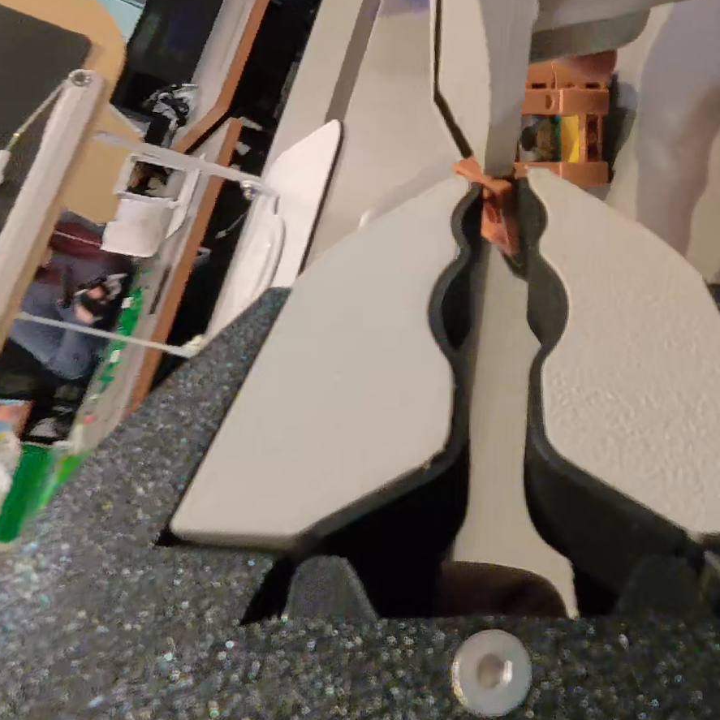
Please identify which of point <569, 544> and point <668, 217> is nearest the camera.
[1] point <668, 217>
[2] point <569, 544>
[2]
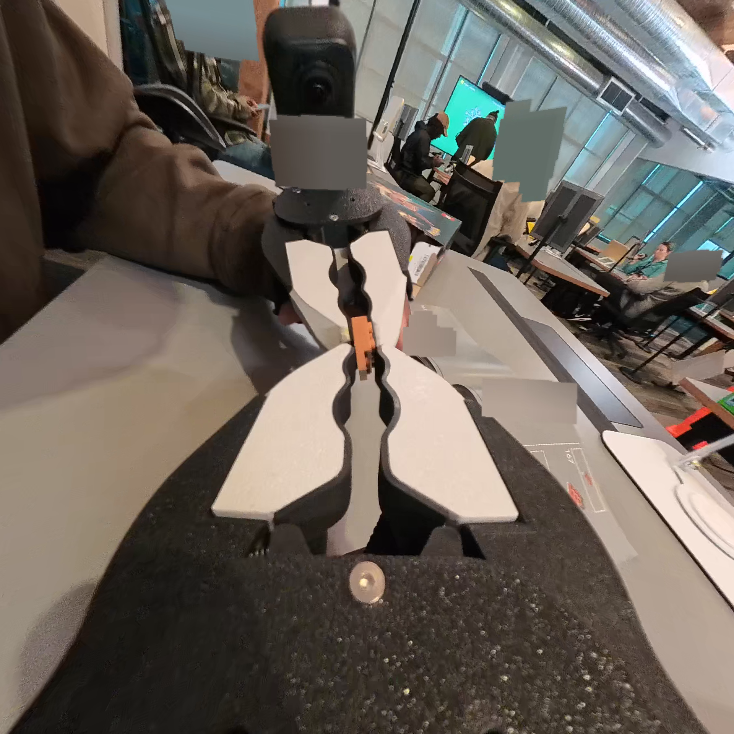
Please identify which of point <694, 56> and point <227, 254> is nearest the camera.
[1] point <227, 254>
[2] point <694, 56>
[1]
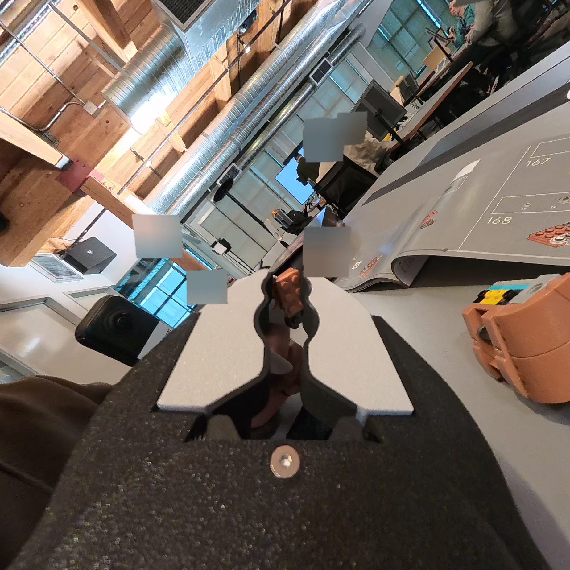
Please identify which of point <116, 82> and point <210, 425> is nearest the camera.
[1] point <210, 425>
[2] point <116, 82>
[1]
